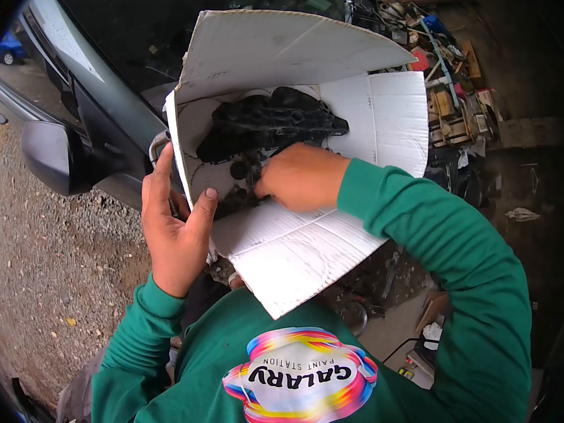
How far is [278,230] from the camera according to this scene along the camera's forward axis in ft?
1.037

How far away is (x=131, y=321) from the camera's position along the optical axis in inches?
8.15

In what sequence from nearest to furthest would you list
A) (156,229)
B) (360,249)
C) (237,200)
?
(156,229) → (360,249) → (237,200)

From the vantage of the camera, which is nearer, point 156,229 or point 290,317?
point 156,229

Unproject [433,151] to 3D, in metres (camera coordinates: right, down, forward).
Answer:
(1.700, -0.688, 1.942)

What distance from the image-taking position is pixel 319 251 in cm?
26.6

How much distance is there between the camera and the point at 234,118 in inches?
11.69

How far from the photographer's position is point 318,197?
26.7cm

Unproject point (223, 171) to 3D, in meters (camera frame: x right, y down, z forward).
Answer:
(-0.102, -0.070, 0.368)

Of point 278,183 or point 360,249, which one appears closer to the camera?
point 360,249

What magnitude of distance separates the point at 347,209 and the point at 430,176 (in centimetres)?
212.8

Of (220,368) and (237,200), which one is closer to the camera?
(220,368)

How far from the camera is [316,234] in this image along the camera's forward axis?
0.296m

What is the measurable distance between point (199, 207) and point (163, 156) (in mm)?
75

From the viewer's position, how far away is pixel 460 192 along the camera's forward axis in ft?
6.481

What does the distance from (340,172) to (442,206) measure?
0.130 meters

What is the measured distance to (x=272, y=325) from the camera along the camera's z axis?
28.2 centimetres

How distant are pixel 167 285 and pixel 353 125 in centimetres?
42.1

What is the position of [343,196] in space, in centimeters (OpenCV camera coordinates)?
(7.1, -1.8, 24.5)

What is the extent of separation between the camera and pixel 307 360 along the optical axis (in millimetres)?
233

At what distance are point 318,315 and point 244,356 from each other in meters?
0.152

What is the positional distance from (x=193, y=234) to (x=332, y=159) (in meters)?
0.186

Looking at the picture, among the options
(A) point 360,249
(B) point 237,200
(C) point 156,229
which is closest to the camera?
(C) point 156,229
